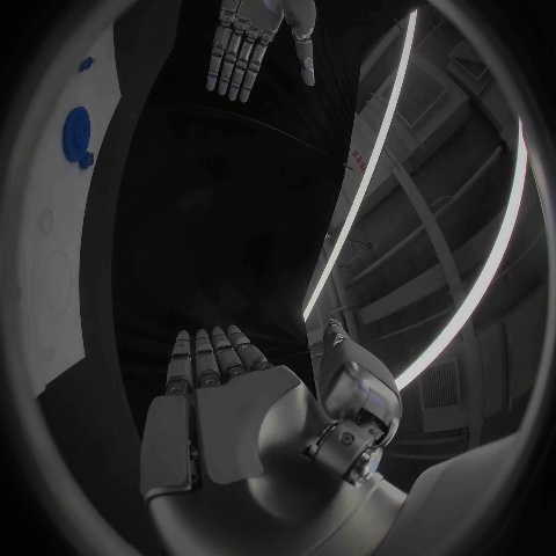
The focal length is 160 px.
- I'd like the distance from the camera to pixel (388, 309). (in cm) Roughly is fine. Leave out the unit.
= 252
